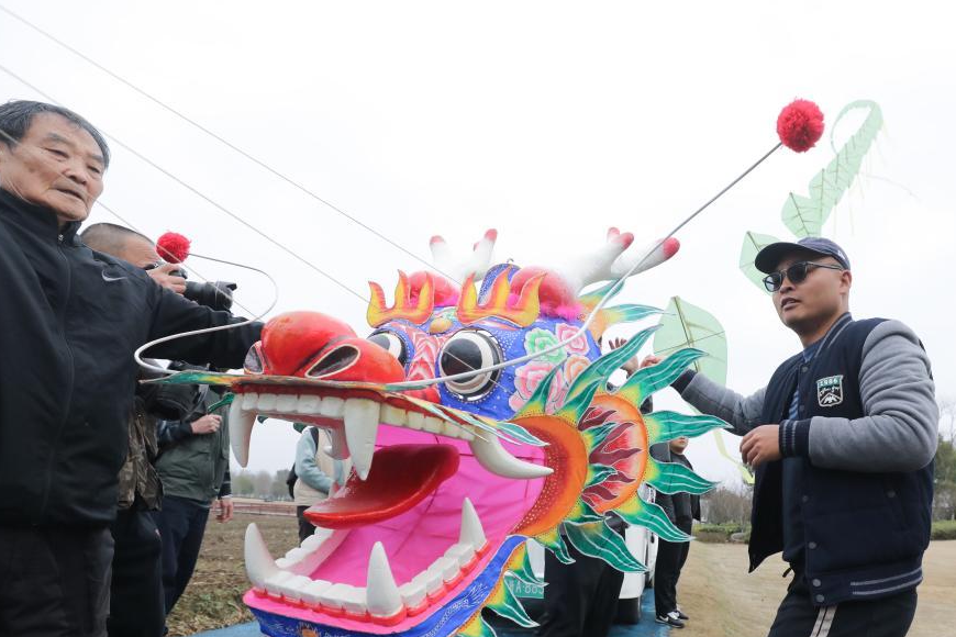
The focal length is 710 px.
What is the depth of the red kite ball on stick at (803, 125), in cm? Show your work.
Edges: (800, 98), (800, 153)
Actual span ≈ 14.0 cm
Apparent span = 153 − 98 = 55 px
Depth = focal length × actual span ÷ apparent span = 710 × 14.0 ÷ 55 = 180.7 cm
